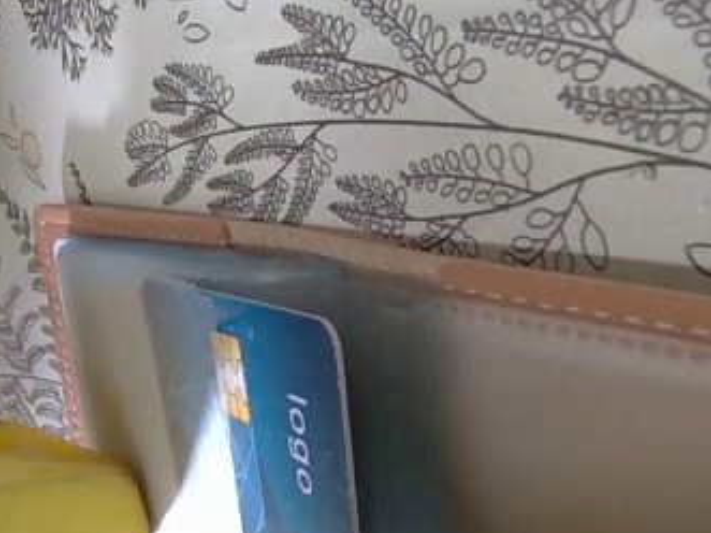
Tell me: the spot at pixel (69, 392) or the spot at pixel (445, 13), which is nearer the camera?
spot at pixel (445, 13)
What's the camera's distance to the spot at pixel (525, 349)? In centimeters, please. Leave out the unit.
8.7
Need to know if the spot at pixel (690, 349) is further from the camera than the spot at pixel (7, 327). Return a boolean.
false
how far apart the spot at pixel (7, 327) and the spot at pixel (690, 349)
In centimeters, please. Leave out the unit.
16.6
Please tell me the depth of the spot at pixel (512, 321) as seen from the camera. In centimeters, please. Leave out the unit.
8.8
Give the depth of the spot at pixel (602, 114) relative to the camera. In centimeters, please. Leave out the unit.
8.0
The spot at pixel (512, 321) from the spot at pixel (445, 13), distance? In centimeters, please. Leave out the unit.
3.3
